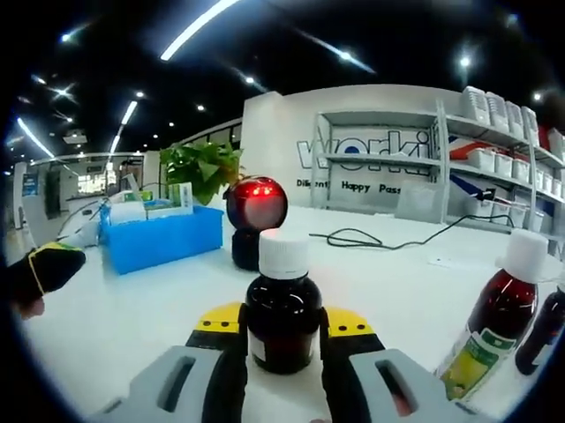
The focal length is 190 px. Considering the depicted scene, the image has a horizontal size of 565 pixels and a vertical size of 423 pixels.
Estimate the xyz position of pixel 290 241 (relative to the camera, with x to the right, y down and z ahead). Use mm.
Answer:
(0, 12, 94)

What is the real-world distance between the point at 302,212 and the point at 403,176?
1941 millimetres

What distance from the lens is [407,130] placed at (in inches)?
75.60

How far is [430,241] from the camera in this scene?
42.6 cm

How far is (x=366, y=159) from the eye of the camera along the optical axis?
1.947 meters

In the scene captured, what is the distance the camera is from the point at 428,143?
1.802 m

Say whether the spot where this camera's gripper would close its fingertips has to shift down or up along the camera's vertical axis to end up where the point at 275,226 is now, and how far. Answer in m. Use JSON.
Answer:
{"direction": "up", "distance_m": 0.042}

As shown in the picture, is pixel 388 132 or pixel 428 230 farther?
pixel 388 132

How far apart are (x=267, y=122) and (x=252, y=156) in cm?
64.1

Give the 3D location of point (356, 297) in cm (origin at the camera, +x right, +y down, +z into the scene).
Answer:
(8.0, 9.7, 20.1)

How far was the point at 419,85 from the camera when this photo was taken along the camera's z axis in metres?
1.672

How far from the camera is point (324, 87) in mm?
2330

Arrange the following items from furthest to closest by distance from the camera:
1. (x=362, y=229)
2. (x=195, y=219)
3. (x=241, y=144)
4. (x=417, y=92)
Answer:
(x=241, y=144)
(x=417, y=92)
(x=362, y=229)
(x=195, y=219)

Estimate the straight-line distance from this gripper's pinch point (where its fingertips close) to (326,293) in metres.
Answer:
0.100

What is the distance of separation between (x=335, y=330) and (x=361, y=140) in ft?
8.656

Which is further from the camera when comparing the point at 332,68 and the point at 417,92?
the point at 332,68

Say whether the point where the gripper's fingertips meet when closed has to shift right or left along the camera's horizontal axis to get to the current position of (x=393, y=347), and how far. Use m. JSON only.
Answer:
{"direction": "right", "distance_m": 0.077}

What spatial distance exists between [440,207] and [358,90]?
1972mm

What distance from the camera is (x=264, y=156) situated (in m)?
3.002

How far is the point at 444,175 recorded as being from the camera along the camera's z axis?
4.404 ft

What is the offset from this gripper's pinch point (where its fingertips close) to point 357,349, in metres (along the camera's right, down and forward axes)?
(0.017, 0.000, -0.068)

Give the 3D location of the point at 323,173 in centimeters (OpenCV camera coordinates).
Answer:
(47.7, -62.6, 258.0)

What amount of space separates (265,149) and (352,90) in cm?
171.2

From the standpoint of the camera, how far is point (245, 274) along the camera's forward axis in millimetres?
256

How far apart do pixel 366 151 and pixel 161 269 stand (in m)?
2.578

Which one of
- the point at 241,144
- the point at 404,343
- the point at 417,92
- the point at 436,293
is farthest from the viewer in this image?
the point at 241,144

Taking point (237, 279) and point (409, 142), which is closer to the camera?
point (237, 279)
